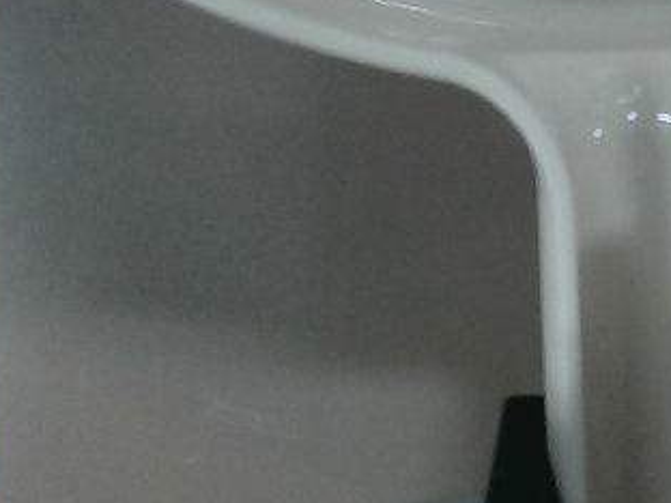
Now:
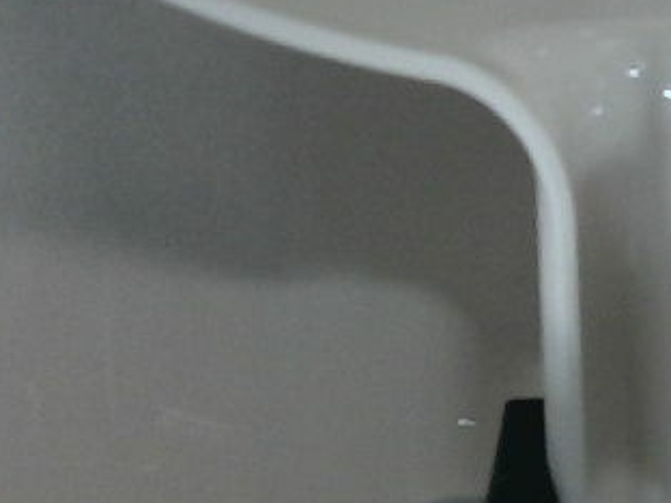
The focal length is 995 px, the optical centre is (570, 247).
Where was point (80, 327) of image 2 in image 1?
[132, 314]
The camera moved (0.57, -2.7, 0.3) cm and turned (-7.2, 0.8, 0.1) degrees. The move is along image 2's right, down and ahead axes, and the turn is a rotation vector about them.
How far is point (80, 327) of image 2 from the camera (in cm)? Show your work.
Same point in image 1: (132, 314)
Lens distortion: small
Without the rotation = (132, 314) rotated by (7.2, -0.8, -0.1) degrees = (116, 190)
Parallax in y = 190 - 327 = -137 px
Pixels from centre = 190 - 247 = -57 px
Depth = (focal length * move down - pixels from centre * move ahead) / parallax = (995 * (-2.7) - (-57) * 0.3) / (-137) = (-2686.5 - (-17.1)) / (-137) = -2669.4 / (-137) = 19.5 cm
